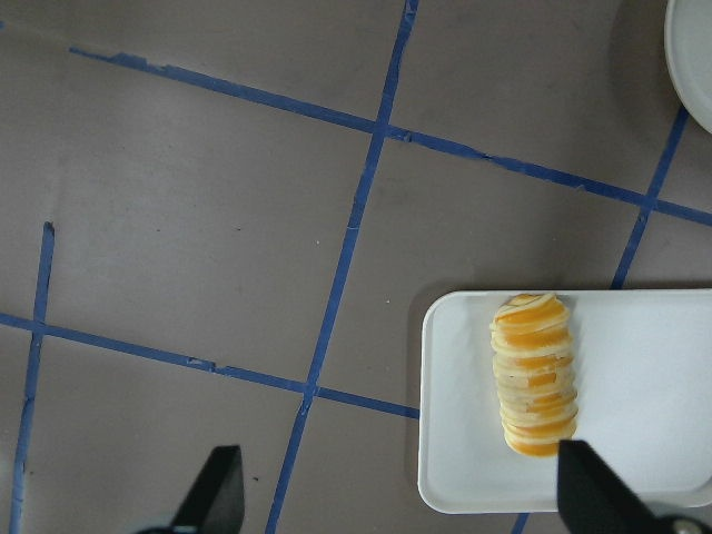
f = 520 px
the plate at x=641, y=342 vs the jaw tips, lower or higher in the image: higher
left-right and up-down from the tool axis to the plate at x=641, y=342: 240 mm to the right, 43 mm down
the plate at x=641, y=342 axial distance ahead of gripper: 299 mm
